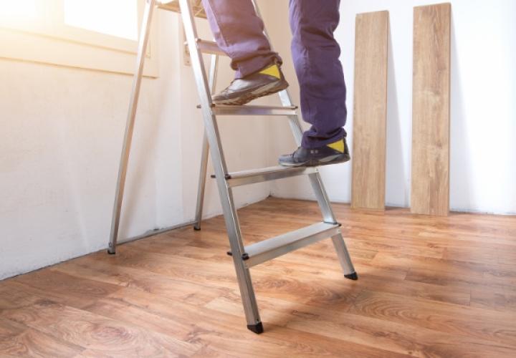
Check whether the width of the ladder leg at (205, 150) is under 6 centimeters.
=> Yes
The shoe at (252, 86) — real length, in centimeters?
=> 25.2 centimeters end to end.
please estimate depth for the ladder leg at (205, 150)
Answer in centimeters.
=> Roughly 299.7 centimeters from the viewpoint.
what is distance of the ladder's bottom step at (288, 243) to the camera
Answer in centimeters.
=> Somewhere near 213.5 centimeters.
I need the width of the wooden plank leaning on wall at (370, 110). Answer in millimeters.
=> About 186 millimeters across.
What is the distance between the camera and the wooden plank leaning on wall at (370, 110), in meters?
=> I'd say 3.599 meters.
